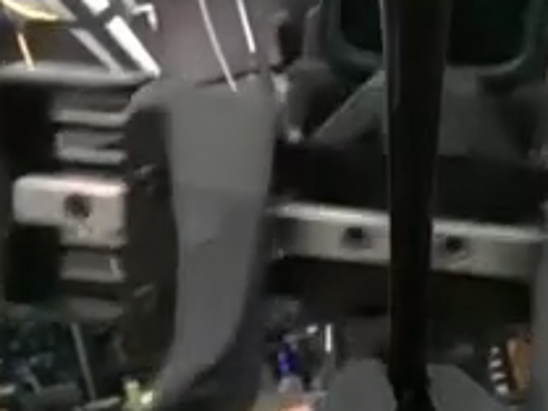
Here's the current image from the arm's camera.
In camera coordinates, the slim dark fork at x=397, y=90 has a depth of 8.5 centimeters.
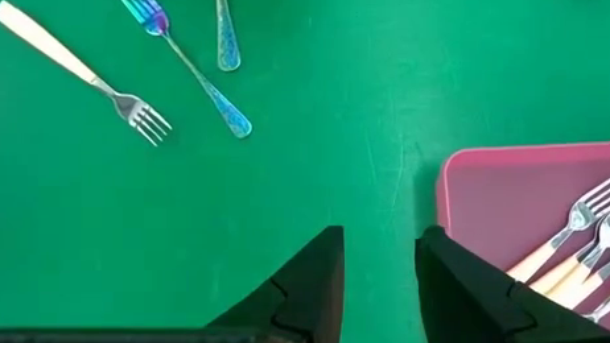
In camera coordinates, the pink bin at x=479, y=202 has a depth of 37.1 centimeters.
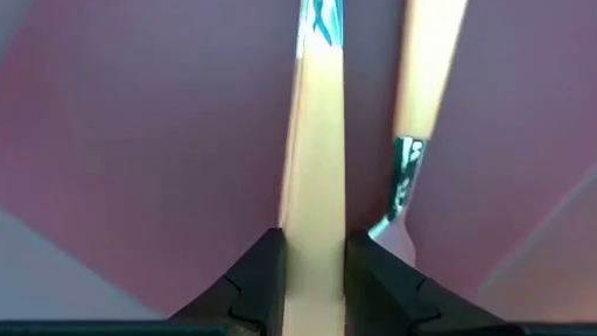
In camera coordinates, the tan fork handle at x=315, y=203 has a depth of 9.7 centimeters.
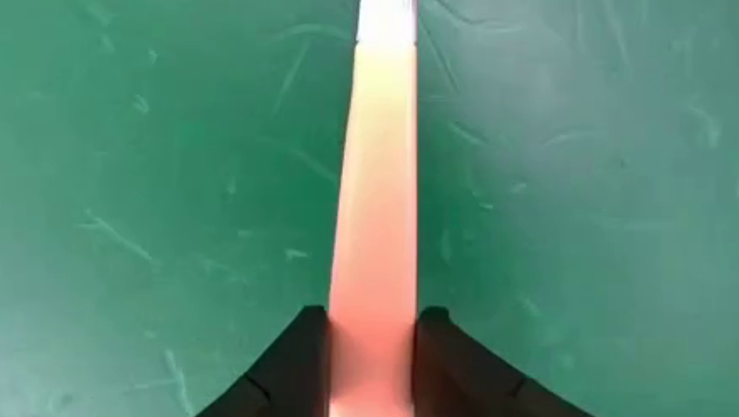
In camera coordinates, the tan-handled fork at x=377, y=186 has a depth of 9.8 centimeters.
